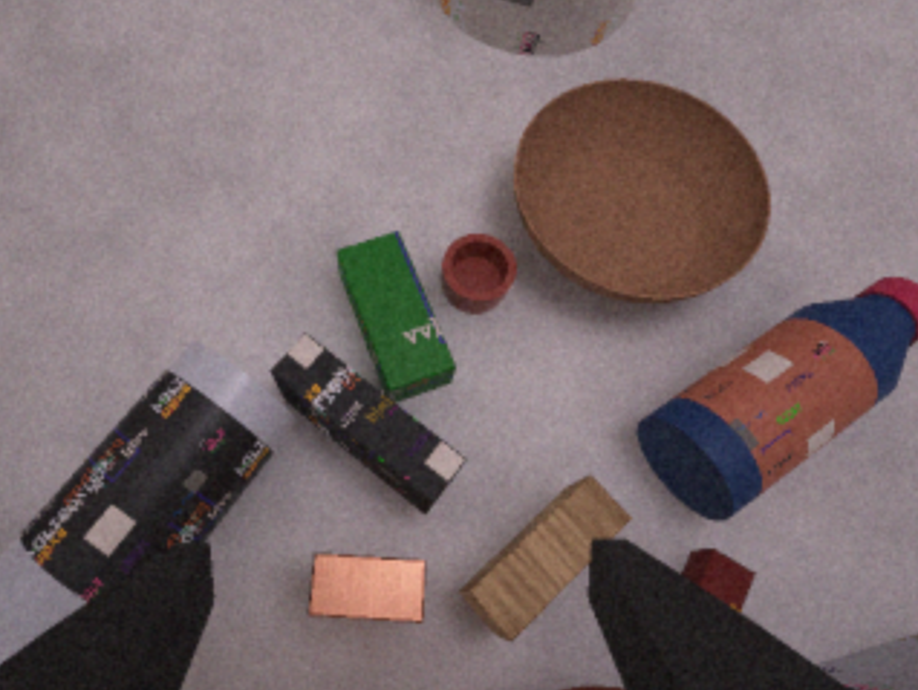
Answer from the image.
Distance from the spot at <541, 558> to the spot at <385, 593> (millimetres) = 64 millimeters
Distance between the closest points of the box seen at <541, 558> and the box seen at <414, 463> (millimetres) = 31 millimeters
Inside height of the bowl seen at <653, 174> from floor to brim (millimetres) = 31 millimeters
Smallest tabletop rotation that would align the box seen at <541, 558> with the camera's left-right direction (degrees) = 43 degrees
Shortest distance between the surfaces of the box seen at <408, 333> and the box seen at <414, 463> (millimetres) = 7 millimeters
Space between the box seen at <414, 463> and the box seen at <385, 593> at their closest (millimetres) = 20 millimeters
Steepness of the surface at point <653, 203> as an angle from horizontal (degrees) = 0 degrees
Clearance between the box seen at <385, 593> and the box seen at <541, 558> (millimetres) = 18 millimeters
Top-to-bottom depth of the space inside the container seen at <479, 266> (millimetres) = 15 millimeters
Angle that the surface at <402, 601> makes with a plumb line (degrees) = 90 degrees
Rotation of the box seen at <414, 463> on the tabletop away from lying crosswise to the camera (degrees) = 37 degrees
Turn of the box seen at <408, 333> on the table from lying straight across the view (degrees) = 68 degrees
